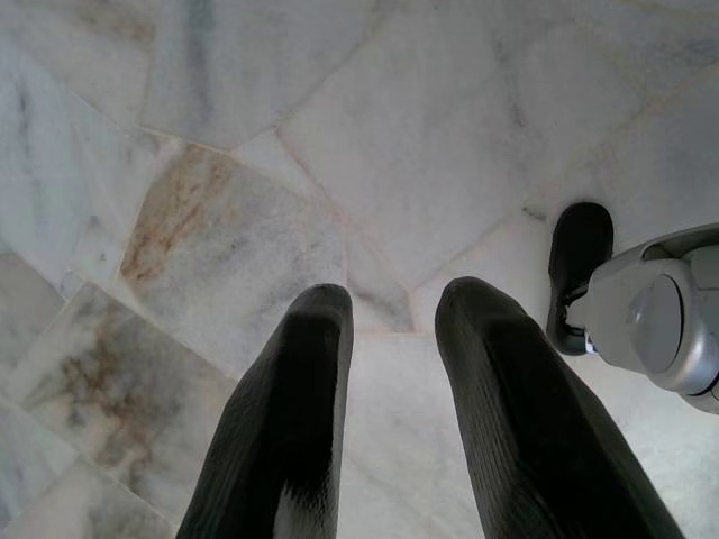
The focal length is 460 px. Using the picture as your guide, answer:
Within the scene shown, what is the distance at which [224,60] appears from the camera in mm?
713

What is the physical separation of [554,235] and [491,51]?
0.266 m

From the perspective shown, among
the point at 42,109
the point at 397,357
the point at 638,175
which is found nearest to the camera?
the point at 638,175

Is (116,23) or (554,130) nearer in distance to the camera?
(554,130)

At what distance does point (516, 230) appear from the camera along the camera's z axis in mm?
634

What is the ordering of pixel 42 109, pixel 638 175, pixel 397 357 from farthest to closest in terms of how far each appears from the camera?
pixel 42 109, pixel 397 357, pixel 638 175

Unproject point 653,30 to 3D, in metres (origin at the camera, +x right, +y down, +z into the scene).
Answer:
(0.369, -0.301, 0.581)

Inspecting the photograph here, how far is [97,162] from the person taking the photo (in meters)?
0.809

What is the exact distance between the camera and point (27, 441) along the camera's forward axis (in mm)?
937

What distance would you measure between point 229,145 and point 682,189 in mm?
641

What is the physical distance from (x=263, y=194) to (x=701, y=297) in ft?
1.961

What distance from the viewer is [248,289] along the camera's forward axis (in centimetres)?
74.8

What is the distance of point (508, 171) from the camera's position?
0.627 meters

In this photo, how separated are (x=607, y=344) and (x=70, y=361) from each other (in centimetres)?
92.6

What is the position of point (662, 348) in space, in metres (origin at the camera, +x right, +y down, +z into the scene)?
(0.178, 0.048, 0.271)

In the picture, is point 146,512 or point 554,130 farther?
point 146,512

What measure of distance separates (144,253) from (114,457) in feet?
1.350

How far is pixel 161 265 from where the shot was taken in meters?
0.791

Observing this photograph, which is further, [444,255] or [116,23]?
[116,23]

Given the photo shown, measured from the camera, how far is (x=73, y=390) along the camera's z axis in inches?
34.88

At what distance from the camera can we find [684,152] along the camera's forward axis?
57.5 centimetres

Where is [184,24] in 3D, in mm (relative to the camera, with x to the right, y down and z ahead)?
(-286, -390, 732)

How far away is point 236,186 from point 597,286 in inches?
21.48
